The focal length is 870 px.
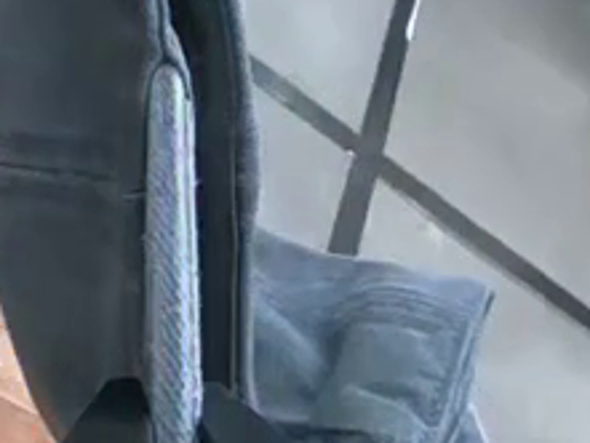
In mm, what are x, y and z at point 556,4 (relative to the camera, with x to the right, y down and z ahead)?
(846, -728, 3234)

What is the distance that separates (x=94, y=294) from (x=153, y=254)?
21 mm

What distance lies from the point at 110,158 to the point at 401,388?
121 millimetres

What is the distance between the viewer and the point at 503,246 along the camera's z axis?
2374 mm

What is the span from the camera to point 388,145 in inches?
89.13

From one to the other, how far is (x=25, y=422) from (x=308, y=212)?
1616mm

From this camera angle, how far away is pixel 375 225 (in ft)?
6.845

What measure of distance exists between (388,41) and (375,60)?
119 mm

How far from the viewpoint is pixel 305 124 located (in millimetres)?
2102

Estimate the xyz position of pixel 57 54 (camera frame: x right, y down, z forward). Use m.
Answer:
(-0.032, -0.023, 0.114)

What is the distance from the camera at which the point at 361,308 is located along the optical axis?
223 millimetres

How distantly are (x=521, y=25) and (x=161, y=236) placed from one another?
3046 millimetres

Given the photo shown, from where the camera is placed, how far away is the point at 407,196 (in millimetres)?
2213

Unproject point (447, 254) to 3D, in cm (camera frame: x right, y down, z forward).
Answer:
(34.7, 8.3, 221.0)

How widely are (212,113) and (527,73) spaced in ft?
9.422

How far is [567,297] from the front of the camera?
2.449 meters

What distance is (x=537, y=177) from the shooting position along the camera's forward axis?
8.600ft

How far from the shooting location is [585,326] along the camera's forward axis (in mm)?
2436
